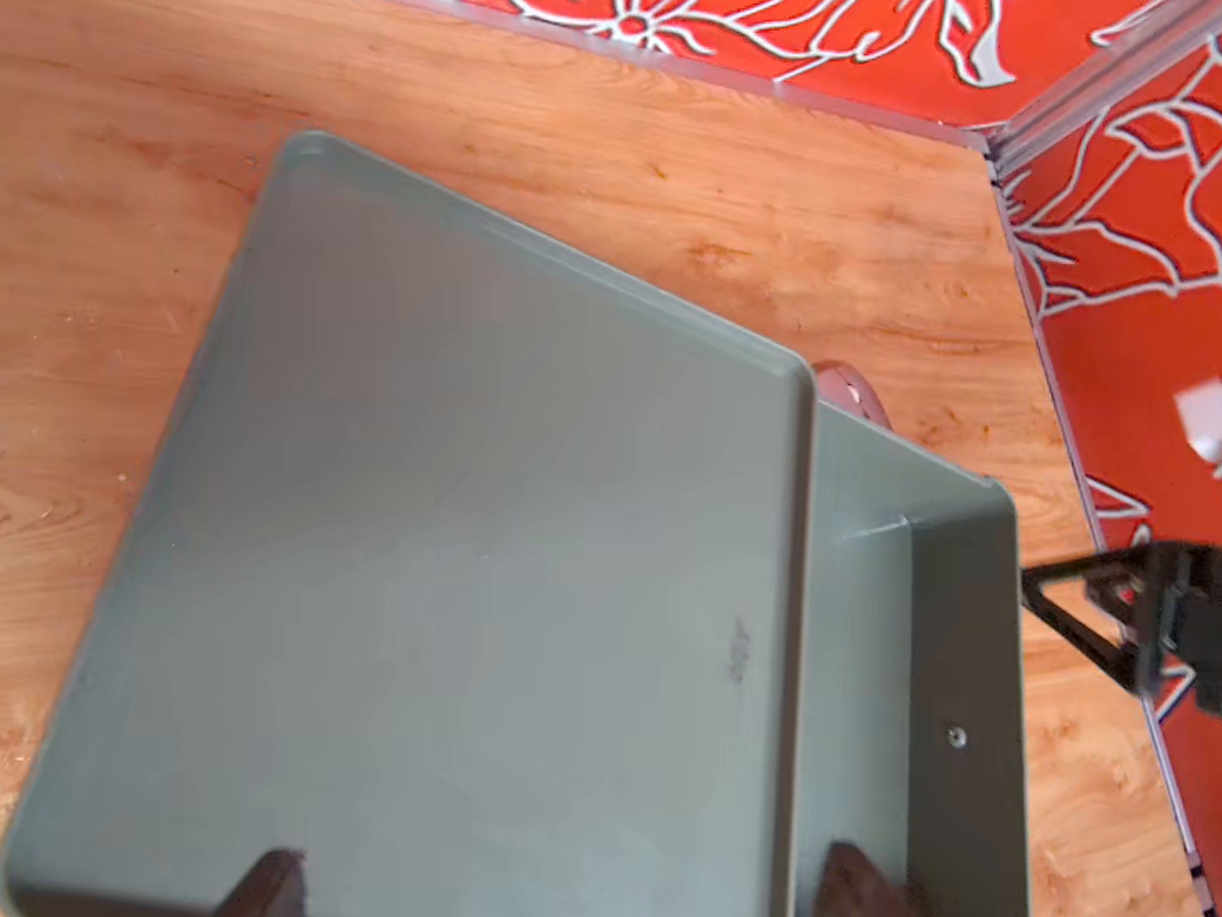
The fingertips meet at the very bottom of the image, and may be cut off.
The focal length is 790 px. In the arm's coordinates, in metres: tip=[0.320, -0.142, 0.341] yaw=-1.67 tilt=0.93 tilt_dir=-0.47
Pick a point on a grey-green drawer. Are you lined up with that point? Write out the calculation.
Grey-green drawer: at (919, 635)
Where the gripper would land if it went straight down: (351, 829)
Gap right in the image ≈ 0.266 m
Gap up in the image ≈ 0.066 m
Image right, in the arm's axes = (cos(yaw), sin(yaw)) = (cos(-1.67), sin(-1.67)) = (-0.099, -0.995)
Image up, in the arm's axes = (-sin(yaw), cos(yaw)) = (0.995, -0.099)
Move = gap right × image right + gap up × image up = 0.266 × (-0.099, -0.995) + 0.066 × (0.995, -0.099) = (0.039, -0.271) m
New position = tip + move = (0.320, -0.142) + (0.039, -0.271) = (0.359, -0.413) m
Length of the move = √(0.039² + (-0.271)²) = 0.274 m
Lined up (within 0.02 m)? 0.274 ≥ 0.02, so no
